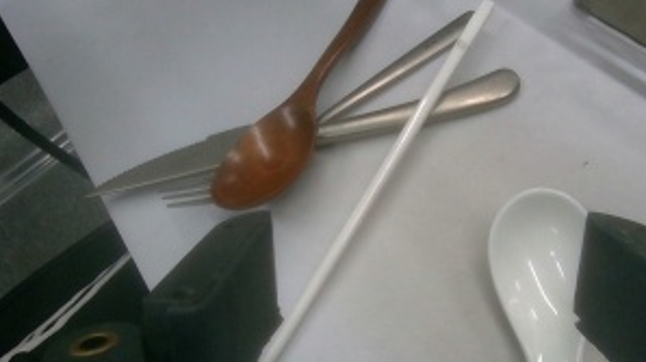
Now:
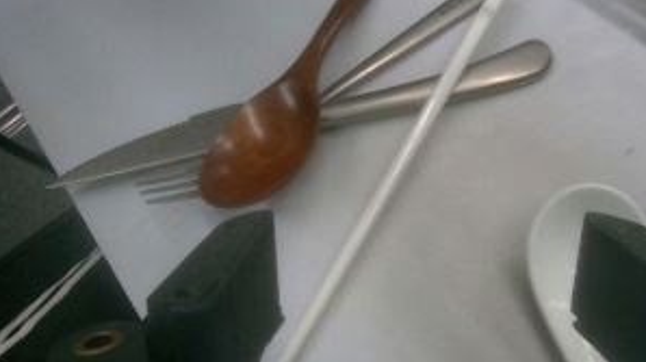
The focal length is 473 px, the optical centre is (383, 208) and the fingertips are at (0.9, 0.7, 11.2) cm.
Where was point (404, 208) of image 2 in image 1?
[386, 213]
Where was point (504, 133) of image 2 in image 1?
[475, 148]
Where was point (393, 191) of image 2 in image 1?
[377, 199]
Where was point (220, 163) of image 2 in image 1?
[229, 173]
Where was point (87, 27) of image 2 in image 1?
[125, 62]
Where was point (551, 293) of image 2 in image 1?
[508, 284]
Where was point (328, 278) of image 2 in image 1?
[317, 275]
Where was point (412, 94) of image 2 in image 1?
[397, 115]
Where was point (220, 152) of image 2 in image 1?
[230, 165]
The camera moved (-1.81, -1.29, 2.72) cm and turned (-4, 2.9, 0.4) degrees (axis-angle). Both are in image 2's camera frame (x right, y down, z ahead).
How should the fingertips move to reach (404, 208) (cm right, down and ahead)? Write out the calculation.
In image 1: (386, 213)
Lens distortion: small
With the camera's turn undone = (386, 213) rotated by (4, -2.9, -0.4) degrees = (362, 180)
Disparity in x = 362 − 404 = -42 px
Pixels from centre = 362 − 383 = -21 px
Depth = (focal length × move right − pixels from centre × move ahead) / disparity = (473 × (-1.81) − (-21) × 2.72) / (-42) = (-856.13 − (-57.12)) / (-42) = -799.01 / (-42) = 19.0 cm
Right of the camera = (x − centre x) × depth / focal length = (404 − 383) × 19.0 / 473 = 0.8 cm
Down from the camera = (y − centre y) × depth / focal length = (208 − 208) × 19.0 / 473 = 0.0 cm
From the fingertips = (right, down, depth) − fingertips = (0.8, 0.0, 19.0) − (0.9, 0.7, 11.2) = (-0.1, -0.7, 7.8) cm
If I closed now, would that point be between the fingertips? no
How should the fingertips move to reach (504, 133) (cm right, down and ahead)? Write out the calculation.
In image 1: (475, 148)
Lens distortion: small
With the camera's turn undone = (475, 148) rotated by (4, -2.9, -0.4) degrees = (451, 114)
Disparity in x = 451 − 504 = -53 px
Pixels from centre = 451 − 383 = 68 px
Depth = (focal length × move right − pixels from centre × move ahead) / disparity = (473 × (-1.81) − 68 × 2.72) / (-53) = (-856.13 − 184.96) / (-53) = -1041.09 / (-53) = 19.6 cm
Right of the camera = (x − centre x) × depth / focal length = (504 − 383) × 19.6 / 473 = 5.0 cm
Down from the camera = (y − centre y) × depth / focal length = (133 − 208) × 19.6 / 473 = -3.1 cm
From the fingertips = (right, down, depth) − fingertips = (5.0, -3.1, 19.6) − (0.9, 0.7, 11.2) = (4.1, -3.8, 8.4) cm
If I closed now, would that point be between the fingertips? no
